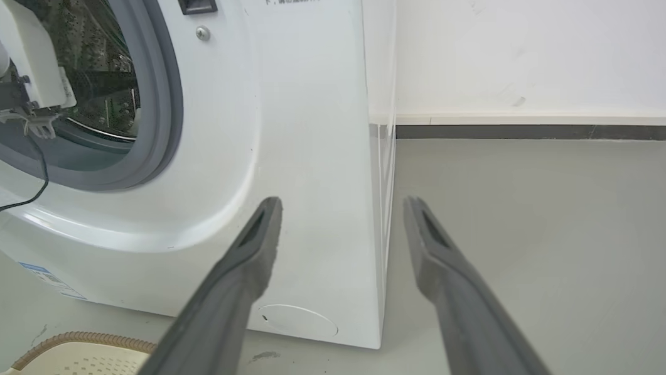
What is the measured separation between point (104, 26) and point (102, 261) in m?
0.476

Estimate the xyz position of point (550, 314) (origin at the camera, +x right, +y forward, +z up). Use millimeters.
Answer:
(341, 472, -199)

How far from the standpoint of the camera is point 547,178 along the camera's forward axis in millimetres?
688

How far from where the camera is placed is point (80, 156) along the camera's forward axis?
35.1 centimetres

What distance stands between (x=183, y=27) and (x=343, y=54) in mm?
108

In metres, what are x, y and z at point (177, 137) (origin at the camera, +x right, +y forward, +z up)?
(-0.131, 0.262, 0.043)

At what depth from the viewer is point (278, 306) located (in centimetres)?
40.2

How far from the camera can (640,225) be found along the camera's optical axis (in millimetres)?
561

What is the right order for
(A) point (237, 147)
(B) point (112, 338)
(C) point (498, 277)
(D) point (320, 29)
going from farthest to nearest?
(C) point (498, 277)
(B) point (112, 338)
(A) point (237, 147)
(D) point (320, 29)

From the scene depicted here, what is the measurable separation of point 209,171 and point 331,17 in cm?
18.3

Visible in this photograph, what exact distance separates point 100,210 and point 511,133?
2.879 ft

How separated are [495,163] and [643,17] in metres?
0.395

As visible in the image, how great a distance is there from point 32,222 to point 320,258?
0.377 m

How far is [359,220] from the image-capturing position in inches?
10.15

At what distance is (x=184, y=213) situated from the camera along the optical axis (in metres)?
0.333

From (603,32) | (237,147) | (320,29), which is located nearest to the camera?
(320,29)

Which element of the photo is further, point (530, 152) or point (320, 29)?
point (530, 152)

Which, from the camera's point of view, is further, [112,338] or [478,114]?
[478,114]

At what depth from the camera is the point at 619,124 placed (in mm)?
707

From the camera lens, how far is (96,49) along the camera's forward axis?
1.842 feet

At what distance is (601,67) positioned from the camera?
0.651 metres

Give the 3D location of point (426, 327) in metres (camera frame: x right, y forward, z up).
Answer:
(0.148, 0.487, -0.222)

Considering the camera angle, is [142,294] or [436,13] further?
[436,13]
